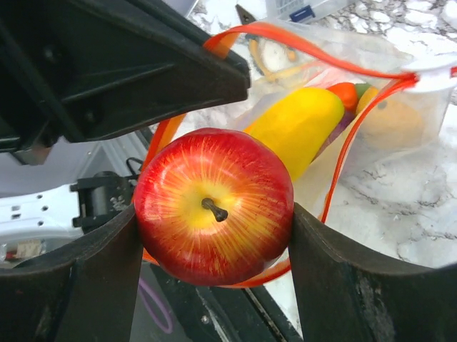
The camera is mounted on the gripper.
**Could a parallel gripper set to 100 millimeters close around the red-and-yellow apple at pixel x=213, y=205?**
yes

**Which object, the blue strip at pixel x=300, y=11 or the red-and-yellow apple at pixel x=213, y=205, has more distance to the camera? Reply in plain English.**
From the camera's viewpoint, the farther of the blue strip at pixel x=300, y=11 and the red-and-yellow apple at pixel x=213, y=205 is the blue strip.

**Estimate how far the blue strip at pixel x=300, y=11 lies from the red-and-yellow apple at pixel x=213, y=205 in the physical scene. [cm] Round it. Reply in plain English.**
The segment joining the red-and-yellow apple at pixel x=213, y=205 and the blue strip at pixel x=300, y=11 has a length of 32 centimeters.

